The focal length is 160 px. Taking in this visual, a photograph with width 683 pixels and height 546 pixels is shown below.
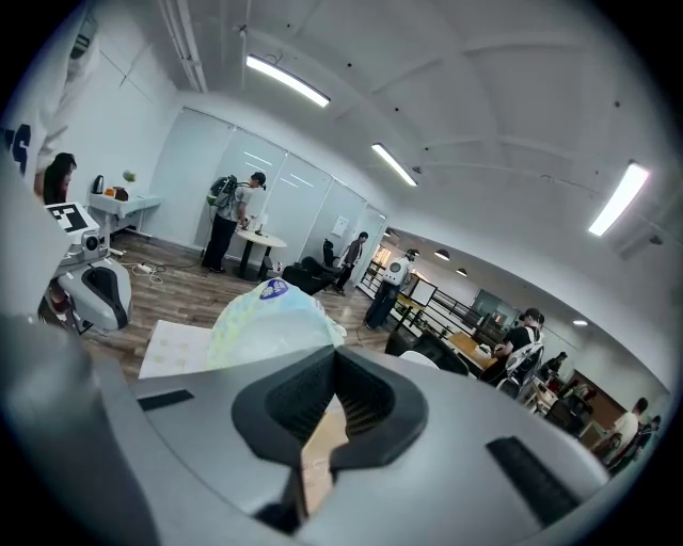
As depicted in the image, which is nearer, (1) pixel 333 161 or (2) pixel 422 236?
(1) pixel 333 161

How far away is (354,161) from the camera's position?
3256 mm

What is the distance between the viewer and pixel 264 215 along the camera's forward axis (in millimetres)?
2490

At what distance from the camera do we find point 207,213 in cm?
236.1

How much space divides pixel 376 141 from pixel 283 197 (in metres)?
2.29

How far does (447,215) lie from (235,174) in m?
4.43

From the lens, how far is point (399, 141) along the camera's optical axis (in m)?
2.62

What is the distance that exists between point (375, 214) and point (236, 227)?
3.31 meters

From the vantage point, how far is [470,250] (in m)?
2.71

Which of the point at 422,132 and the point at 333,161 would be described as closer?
the point at 422,132

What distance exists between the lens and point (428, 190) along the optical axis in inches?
144.12

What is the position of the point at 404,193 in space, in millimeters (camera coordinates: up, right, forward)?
(2209, 1915, 4255)

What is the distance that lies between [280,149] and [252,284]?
250.0cm

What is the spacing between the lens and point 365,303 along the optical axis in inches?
158.43

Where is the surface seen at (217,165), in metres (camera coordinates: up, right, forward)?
(1.796, -2.110, 2.111)

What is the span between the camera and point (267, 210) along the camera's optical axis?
9.421 feet

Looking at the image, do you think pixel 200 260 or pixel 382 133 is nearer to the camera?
pixel 200 260
